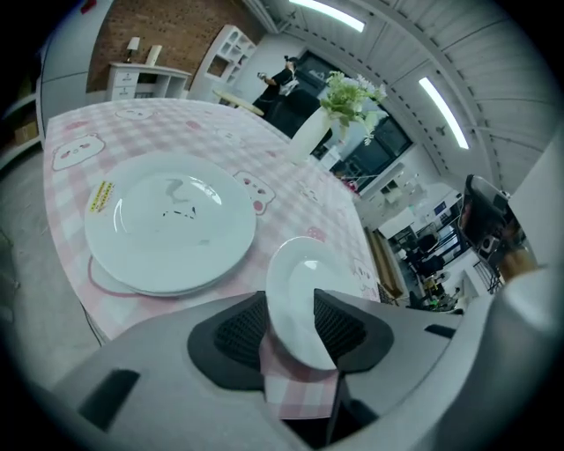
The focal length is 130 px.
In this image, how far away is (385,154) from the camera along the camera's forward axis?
2764 mm

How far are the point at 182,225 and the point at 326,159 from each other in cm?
329.7

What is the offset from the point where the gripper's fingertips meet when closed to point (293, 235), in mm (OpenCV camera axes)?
(2, -40, 76)

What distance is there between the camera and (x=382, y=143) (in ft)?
8.637

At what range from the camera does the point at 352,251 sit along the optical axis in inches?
10.55

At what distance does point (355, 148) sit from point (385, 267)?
2905 millimetres

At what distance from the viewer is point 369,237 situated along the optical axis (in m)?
2.948

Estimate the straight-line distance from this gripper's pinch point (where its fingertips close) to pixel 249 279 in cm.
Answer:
4.2

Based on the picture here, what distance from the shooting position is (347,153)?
9.958 ft

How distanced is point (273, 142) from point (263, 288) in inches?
19.28

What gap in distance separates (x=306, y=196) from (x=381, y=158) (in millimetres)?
3909

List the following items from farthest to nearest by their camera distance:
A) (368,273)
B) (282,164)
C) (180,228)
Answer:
1. (282,164)
2. (368,273)
3. (180,228)

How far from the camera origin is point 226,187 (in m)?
0.146

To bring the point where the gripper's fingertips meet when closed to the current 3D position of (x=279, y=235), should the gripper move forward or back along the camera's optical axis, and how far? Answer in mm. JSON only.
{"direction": "forward", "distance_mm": 60}

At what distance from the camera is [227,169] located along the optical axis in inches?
7.44

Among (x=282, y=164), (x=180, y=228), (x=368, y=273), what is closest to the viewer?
(x=180, y=228)

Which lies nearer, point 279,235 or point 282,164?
point 279,235

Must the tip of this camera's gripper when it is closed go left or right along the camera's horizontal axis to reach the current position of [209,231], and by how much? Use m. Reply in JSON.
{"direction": "left", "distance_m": 0.078}

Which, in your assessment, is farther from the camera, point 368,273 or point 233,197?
point 368,273

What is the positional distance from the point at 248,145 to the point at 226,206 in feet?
0.776

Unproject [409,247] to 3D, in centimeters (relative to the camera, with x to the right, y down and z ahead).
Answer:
(383.6, 66.2, 329.6)

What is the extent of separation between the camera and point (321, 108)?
295mm

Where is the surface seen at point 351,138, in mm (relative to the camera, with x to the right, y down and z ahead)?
(1611, -2197, 2813)

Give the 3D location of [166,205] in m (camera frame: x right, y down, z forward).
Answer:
(-0.109, -0.019, 0.097)

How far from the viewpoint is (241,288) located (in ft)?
0.340

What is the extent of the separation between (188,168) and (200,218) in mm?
71

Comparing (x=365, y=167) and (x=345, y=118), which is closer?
(x=345, y=118)
